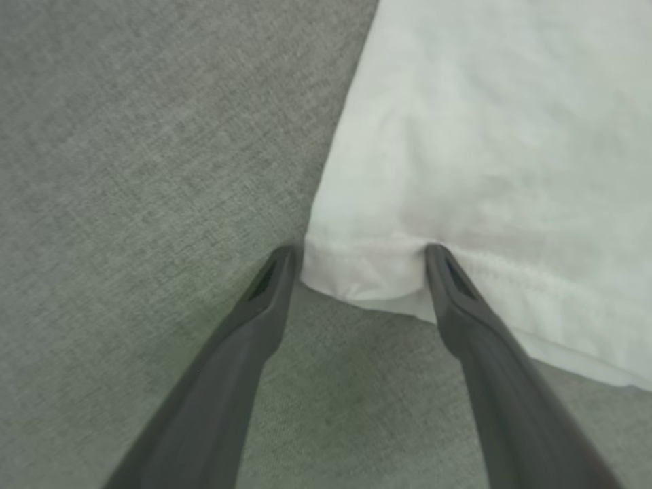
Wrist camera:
**How far from the camera would you say the surface at 325,357 is? Use a full sentence.**
From where the picture was taken, the surface at 325,357 is about 9.6 centimeters away.

**Between the surface at 459,257 and the surface at 516,457, which is further from where the shot was taken? Use a full sentence.**
Of the surface at 516,457 and the surface at 459,257, the more distant from the viewpoint is the surface at 459,257.

**Estimate how far from the lens the surface at 410,149 is. Use a full sentence.**
The camera is separated from the surface at 410,149 by 8.5 centimeters.

**Which is closer to the camera if you compare the surface at 311,151 and the surface at 121,328? Use a full sentence.**
In the depth comparison of the surface at 311,151 and the surface at 121,328, the closer one is the surface at 311,151.

**Find the depth of the surface at 417,167. Use a full sentence.**
The camera is separated from the surface at 417,167 by 8.5 centimeters.

